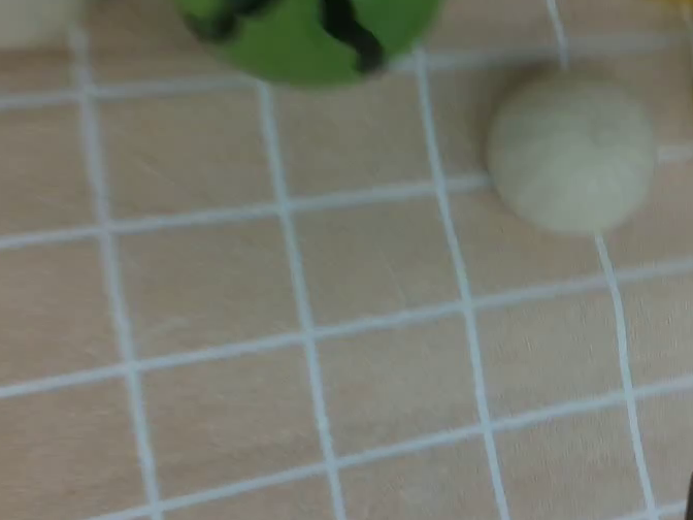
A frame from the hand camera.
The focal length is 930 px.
<question>Any idea how wide the fuzzy bun is?</question>
<answer>~5.0 cm</answer>
